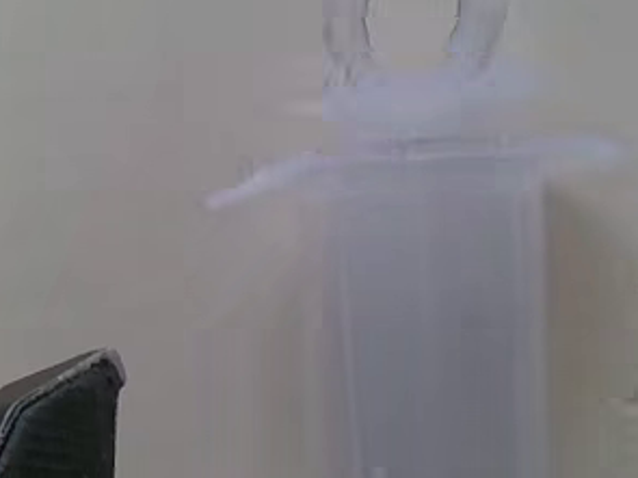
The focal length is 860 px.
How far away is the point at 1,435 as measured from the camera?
74 millimetres

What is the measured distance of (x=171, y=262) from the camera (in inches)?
5.75

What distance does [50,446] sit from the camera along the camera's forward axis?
0.080 m

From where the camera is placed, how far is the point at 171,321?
144 millimetres

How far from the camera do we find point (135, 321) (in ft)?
0.479

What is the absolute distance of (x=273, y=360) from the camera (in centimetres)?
13.5

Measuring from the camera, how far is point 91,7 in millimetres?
151

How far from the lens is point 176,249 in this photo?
0.146 meters

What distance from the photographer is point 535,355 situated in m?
0.118
